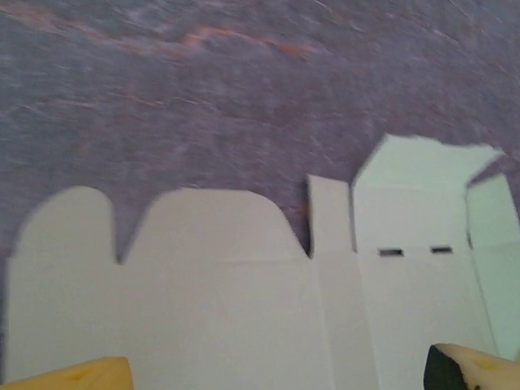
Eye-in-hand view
I need to know whether the paper box seen at (x=228, y=320) is less than 2 inches from the hand's fingertips.
no
